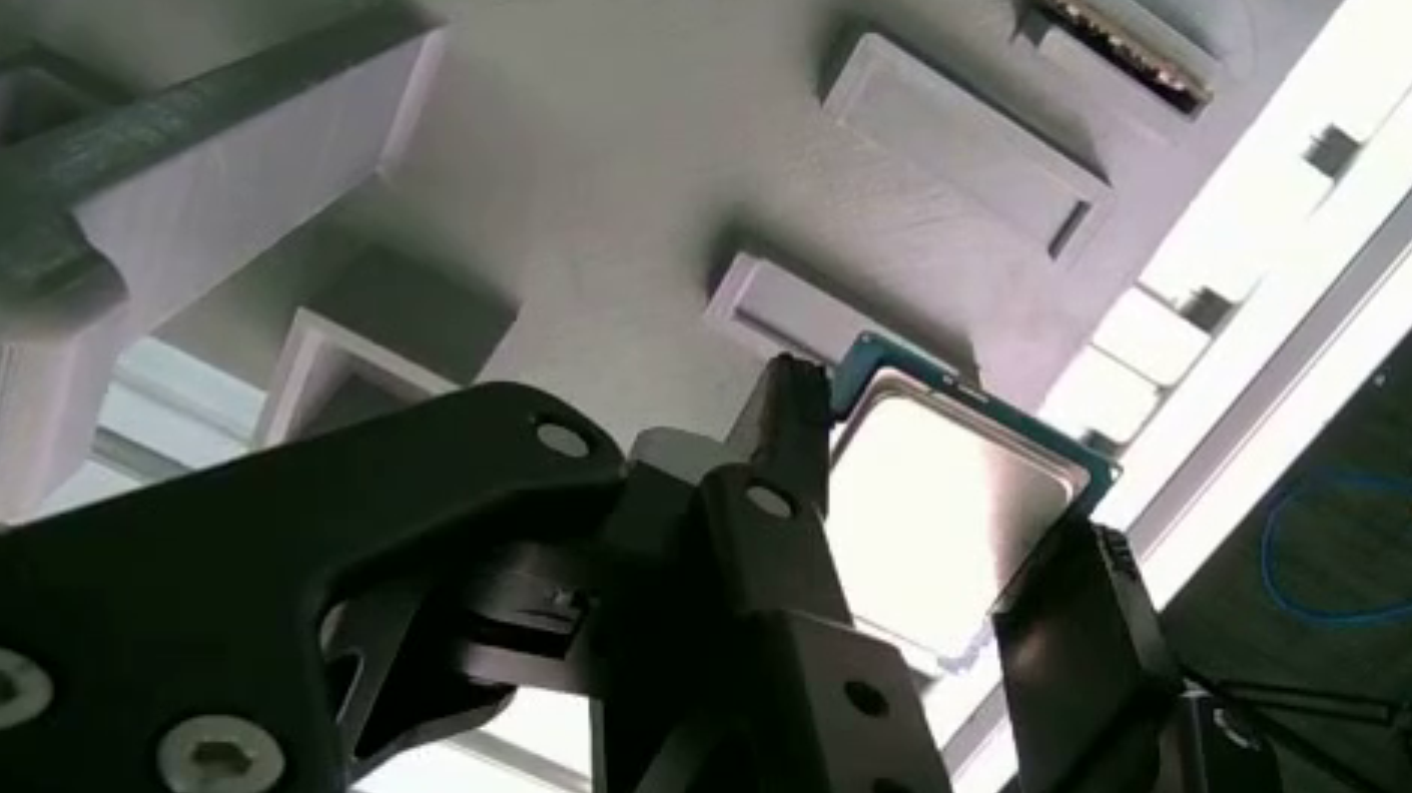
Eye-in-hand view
> What would you say the width of the grey fixture block at (x=890, y=97) is?
Options: 1.2in | 0.6in
0.6in
> What would a ruler say the grey fixture block at (x=890, y=97) is, lengthwise?
Options: 0.6in | 2.3in | 1.5in | 0.9in
2.3in
> Let me know the depth of the grey fixture block at (x=890, y=97).
Options: 8.7in | 13.3in
8.7in
